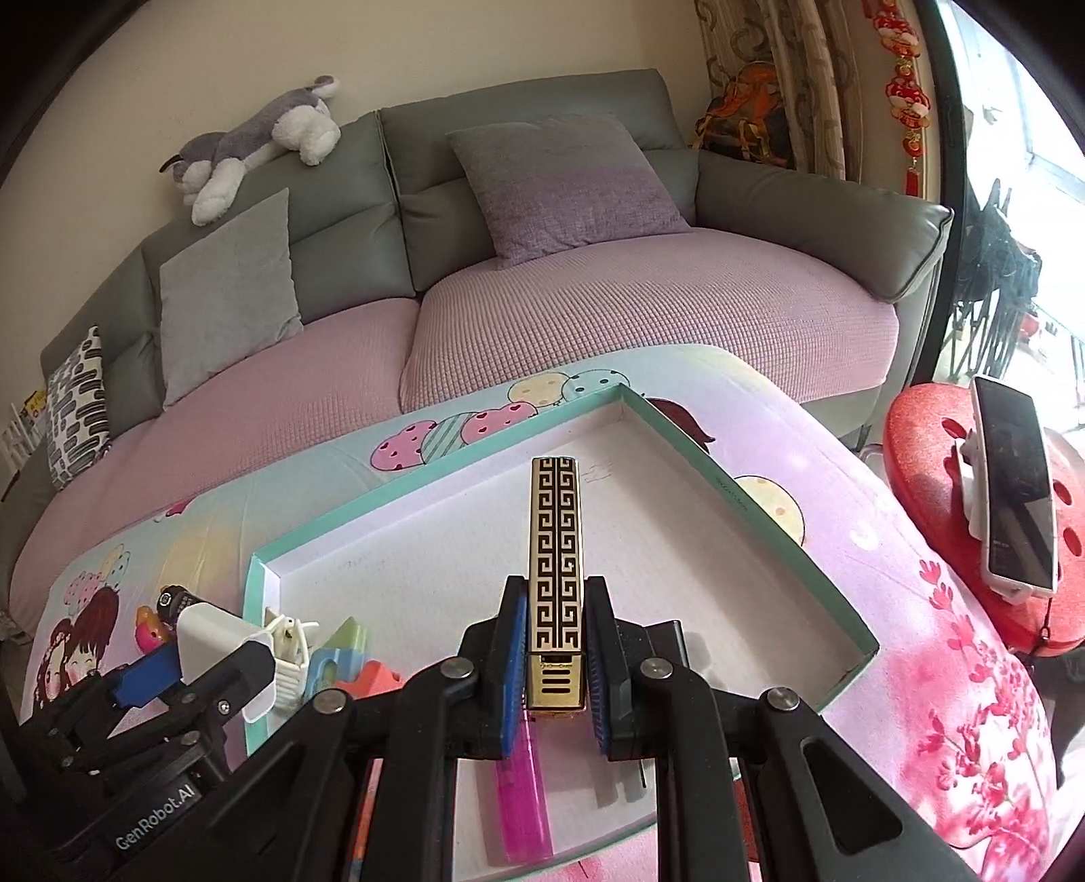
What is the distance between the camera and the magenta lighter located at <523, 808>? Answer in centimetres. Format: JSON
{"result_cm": 13.3}
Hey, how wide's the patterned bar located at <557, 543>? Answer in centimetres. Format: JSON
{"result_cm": 1.5}
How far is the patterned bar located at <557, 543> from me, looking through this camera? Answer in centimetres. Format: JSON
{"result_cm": 11.9}
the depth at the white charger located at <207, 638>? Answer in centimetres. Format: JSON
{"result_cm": 12.1}
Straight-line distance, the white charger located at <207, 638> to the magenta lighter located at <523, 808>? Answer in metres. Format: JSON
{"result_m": 0.149}
